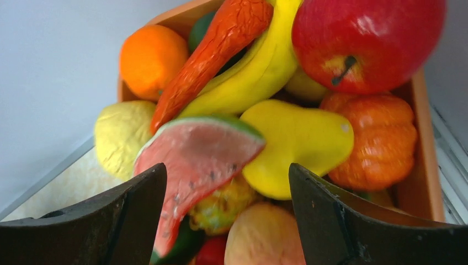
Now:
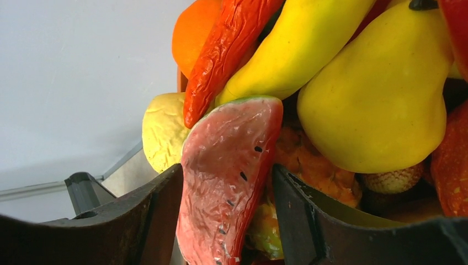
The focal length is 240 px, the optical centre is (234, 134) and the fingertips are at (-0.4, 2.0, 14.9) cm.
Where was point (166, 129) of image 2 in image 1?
[123, 131]
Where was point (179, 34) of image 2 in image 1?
[127, 53]
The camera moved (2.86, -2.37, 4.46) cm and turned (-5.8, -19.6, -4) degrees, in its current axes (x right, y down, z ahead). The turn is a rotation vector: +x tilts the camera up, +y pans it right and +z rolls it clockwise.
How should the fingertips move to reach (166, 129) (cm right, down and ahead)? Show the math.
In image 1: (123, 131)
Lens distortion: small
With the camera's turn undone = (123, 131) rotated by (5.8, 19.6, 4) degrees = (213, 103)
Shift in x = 213 - 166 = 47 px
Pixels from centre = 213 - 234 = -21 px
Depth = (focal length × move right - pixels from centre × move ahead) / shift = (240 × 2.86 - (-21) × 4.46) / 47 = (686.4 - (-93.66)) / 47 = 780.06 / 47 = 16.6 cm
Right of the camera = (x - centre x) × depth / focal length = (166 - 234) × 16.6 / 240 = -4.7 cm
Down from the camera = (y - centre y) × depth / focal length = (129 - 134) × 16.6 / 240 = -0.3 cm
Offset = (right, down, depth) - fingertips = (-4.7, -0.3, 16.6) - (-0.4, 2.0, 14.9) = (-4.3, -2.3, 1.7) cm
Is that point where the fingertips would close? no
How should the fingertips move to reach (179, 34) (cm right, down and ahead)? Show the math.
In image 1: (127, 53)
Lens distortion: small
With the camera's turn undone = (127, 53) rotated by (5.8, 19.6, 4) degrees = (219, 29)
Shift in x = 219 - 179 = 40 px
Pixels from centre = 219 - 234 = -15 px
Depth = (focal length × move right - pixels from centre × move ahead) / shift = (240 × 2.86 - (-15) × 4.46) / 40 = (686.4 - (-66.9)) / 40 = 753.3 / 40 = 18.8 cm
Right of the camera = (x - centre x) × depth / focal length = (179 - 234) × 18.8 / 240 = -4.3 cm
Down from the camera = (y - centre y) × depth / focal length = (34 - 134) × 18.8 / 240 = -7.8 cm
Offset = (right, down, depth) - fingertips = (-4.3, -7.8, 18.8) - (-0.4, 2.0, 14.9) = (-3.9, -9.8, 3.9) cm
Is that point where the fingertips would close? no
